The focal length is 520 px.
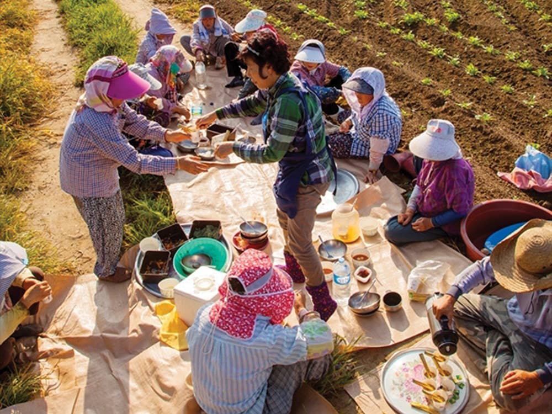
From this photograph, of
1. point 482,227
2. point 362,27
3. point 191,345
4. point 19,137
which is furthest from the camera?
point 362,27

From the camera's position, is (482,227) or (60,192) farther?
(60,192)

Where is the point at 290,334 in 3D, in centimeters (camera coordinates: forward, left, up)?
(271, -8, -67)

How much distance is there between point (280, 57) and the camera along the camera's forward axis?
9.84 ft

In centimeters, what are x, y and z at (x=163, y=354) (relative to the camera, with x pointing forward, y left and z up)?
(354, 77, -101)

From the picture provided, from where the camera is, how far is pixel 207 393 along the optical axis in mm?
2783

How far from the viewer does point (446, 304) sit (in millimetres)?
3219

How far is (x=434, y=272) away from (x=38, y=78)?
244 inches

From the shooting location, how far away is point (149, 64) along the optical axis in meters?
5.90

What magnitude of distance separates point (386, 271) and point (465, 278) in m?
1.01

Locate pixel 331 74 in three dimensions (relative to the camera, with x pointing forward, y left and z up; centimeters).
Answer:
(631, -68, 162)

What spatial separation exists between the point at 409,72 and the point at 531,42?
6.00 feet

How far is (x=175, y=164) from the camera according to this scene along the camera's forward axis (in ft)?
12.1

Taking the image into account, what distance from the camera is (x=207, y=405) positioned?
2865 millimetres

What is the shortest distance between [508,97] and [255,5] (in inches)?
215

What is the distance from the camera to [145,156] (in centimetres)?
370

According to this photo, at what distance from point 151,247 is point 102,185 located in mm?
798

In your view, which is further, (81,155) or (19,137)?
(19,137)

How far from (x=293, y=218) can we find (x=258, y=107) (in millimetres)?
914

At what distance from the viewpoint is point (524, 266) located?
112 inches

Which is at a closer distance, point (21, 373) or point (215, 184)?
point (21, 373)

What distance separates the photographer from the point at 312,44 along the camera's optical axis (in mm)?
5797

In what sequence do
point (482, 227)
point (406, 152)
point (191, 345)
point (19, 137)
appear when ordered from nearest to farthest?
point (191, 345)
point (482, 227)
point (406, 152)
point (19, 137)
